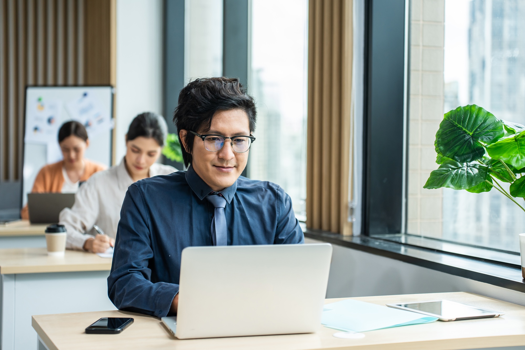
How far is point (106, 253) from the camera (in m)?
2.37
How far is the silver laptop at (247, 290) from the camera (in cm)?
107.0
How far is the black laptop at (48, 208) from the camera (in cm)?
321.7
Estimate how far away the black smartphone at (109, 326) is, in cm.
114.7
